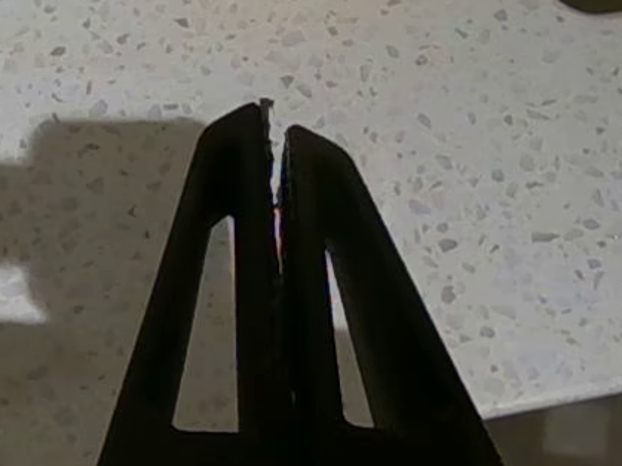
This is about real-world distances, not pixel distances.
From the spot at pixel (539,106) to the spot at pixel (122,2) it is 0.12 metres.
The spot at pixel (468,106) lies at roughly 0.28 metres from the camera.
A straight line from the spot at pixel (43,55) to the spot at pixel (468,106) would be 0.12 metres long.
